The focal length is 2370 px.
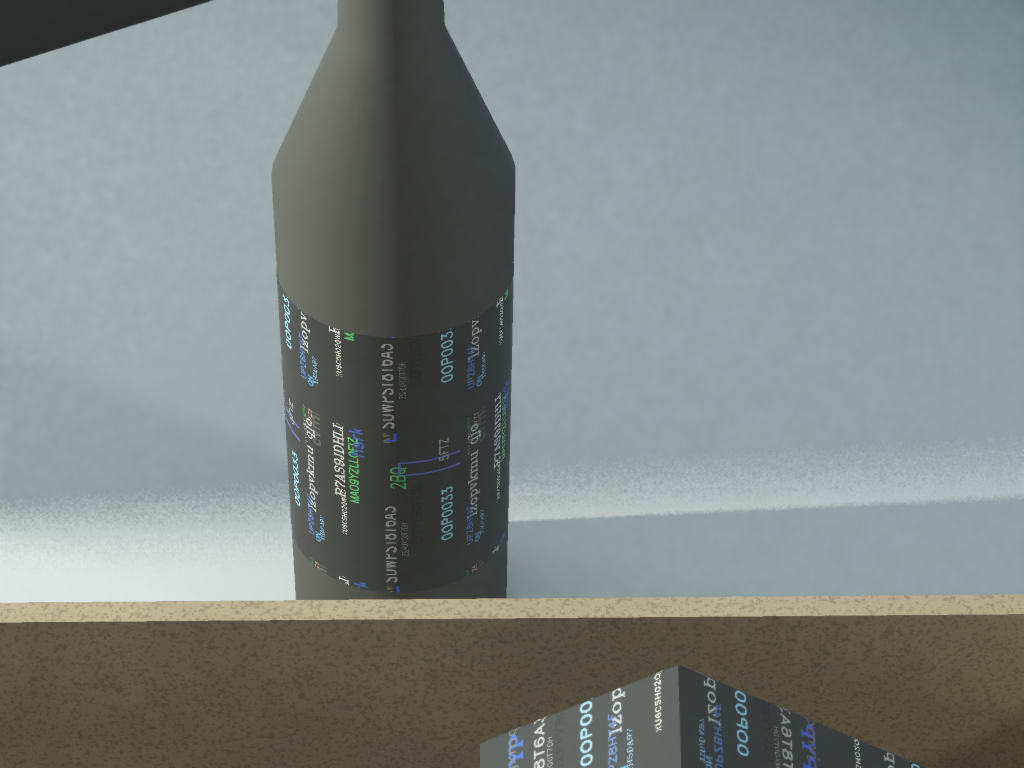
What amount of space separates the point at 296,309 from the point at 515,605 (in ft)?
0.548

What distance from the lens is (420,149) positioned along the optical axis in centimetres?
70.1

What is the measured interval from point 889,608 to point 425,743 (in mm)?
130

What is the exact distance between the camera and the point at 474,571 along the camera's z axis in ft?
2.651

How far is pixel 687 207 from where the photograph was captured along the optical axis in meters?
1.047

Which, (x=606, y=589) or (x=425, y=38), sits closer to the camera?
(x=425, y=38)

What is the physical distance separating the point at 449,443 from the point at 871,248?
0.325 m

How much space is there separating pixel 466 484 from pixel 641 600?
17.4 cm

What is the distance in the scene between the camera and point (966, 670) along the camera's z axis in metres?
0.626

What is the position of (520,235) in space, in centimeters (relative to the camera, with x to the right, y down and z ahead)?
(0.4, -6.5, 102.8)

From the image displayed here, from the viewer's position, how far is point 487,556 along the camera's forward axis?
81.1 cm

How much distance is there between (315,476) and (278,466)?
0.429 feet

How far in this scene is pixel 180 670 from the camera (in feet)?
2.025

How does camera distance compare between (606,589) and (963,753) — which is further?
(606,589)

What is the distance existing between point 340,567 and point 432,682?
0.593ft

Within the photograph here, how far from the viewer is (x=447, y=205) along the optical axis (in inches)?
27.89

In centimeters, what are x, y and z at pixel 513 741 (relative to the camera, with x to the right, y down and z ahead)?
(0.0, 7.9, 52.5)

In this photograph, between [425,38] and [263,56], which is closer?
[425,38]

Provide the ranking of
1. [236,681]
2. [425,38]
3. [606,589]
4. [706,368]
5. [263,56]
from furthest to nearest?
[263,56] → [706,368] → [606,589] → [425,38] → [236,681]

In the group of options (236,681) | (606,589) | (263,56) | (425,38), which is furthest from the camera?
(263,56)

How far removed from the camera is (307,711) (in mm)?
629

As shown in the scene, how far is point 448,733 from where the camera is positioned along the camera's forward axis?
2.085 feet

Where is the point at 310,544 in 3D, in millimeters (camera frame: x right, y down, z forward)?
(-69, 55, 805)
